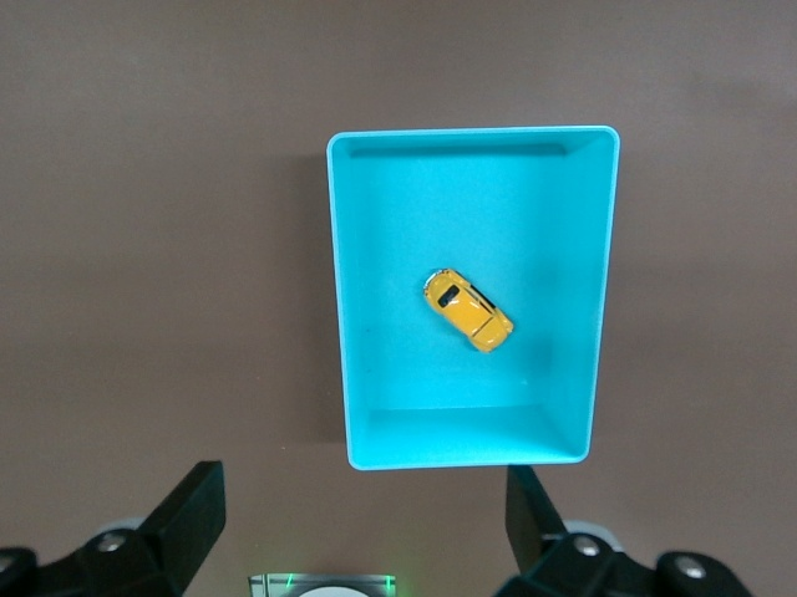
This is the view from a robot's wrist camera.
Prompt: gripper to the turquoise bin at 504,205: go left or go right?
Response: right

Prompt: How much reach is still needed along the approach axis to get level with the yellow beetle car at 450,292 in millimetres?
Response: roughly 340 mm

Prompt: How much approach distance remains between the fingertips and the turquoise bin at 504,205 in millimetres?
Response: roughly 356 mm

Prompt: Up-down offset from the TCP line to the turquoise bin at 504,205, per the wrist camera in millimetres?
Response: up 119 mm

Prompt: What horizontal-and-vertical displacement aligns the gripper with the yellow beetle car at 450,292 in millimetres?
Response: right 64 mm, up 28 mm

